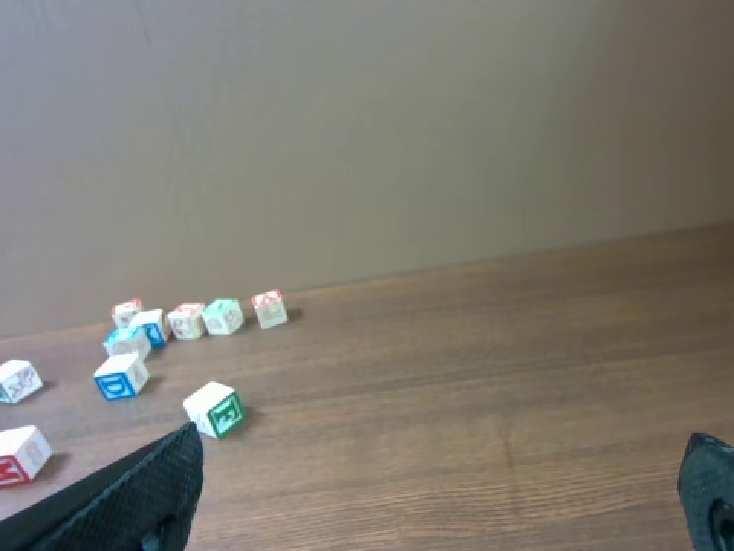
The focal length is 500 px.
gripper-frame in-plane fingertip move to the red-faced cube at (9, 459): 12.9 inches left, 8.3 inches down
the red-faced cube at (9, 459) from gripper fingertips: 17.3 inches
